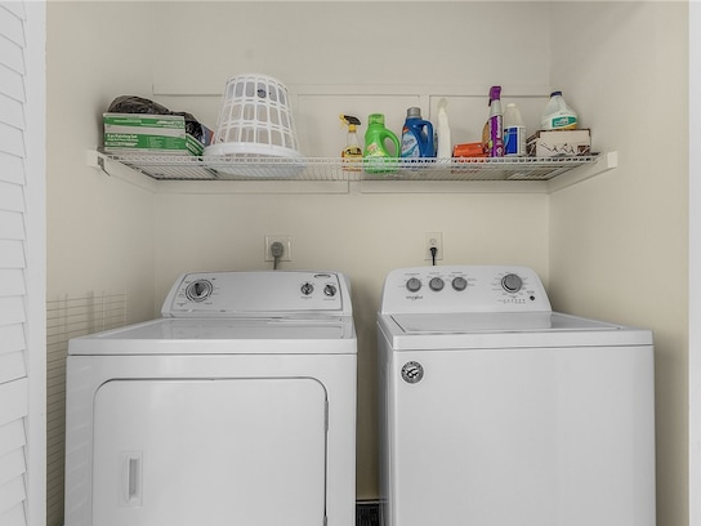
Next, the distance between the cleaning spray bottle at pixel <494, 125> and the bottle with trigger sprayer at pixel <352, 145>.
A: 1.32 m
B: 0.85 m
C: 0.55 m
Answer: C
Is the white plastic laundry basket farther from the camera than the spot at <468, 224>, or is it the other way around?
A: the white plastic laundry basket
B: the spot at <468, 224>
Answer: B
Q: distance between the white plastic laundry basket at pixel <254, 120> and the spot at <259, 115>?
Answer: 0.04 m
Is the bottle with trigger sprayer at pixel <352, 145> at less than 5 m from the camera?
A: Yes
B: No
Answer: A
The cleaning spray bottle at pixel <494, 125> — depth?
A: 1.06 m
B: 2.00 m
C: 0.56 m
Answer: B
